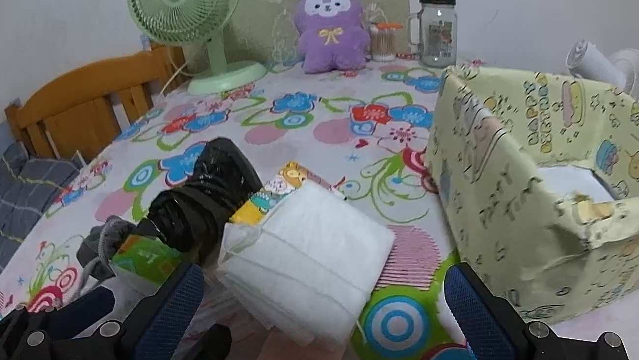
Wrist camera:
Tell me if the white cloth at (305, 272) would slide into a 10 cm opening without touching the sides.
Yes
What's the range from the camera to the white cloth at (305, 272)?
I'd say 13.9 cm.
